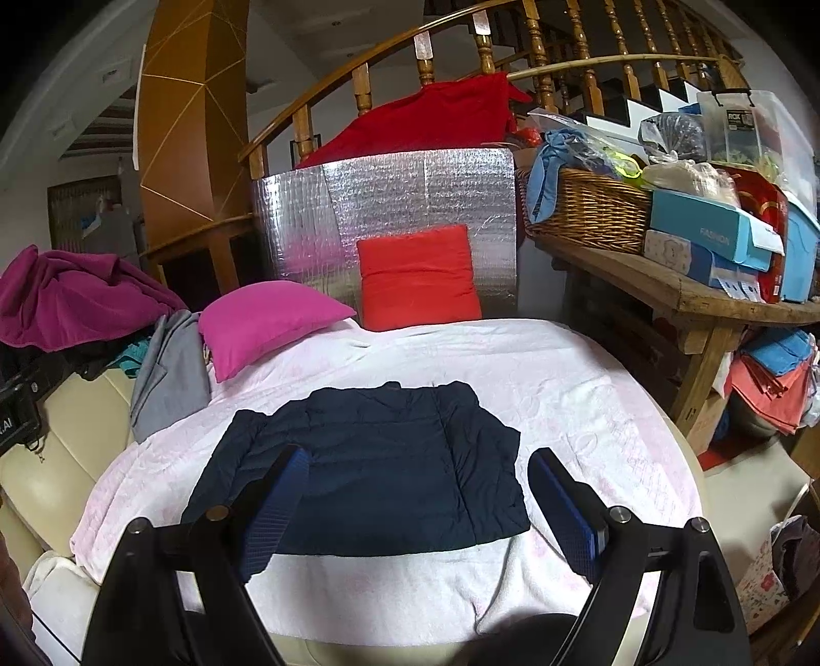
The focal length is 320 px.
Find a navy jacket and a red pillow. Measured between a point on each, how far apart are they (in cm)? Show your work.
Navy jacket: pixel (414, 470), depth ≈ 41.7 cm
Red pillow: pixel (416, 278), depth ≈ 104.4 cm
Offset in the image plane ≈ 42.8 cm
Depth offset = 104.4 − 41.7 = 62.7 cm
Straight-line distance = √(offset in the image plane² + depth offset²) = √(42.8² + 62.7²) = 75.9 cm
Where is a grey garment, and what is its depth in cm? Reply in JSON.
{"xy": [172, 389], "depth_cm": 66.9}
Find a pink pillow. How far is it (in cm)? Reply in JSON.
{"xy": [260, 317], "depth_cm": 72.8}
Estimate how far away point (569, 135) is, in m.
0.588
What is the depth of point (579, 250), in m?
0.744
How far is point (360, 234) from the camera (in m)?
1.123
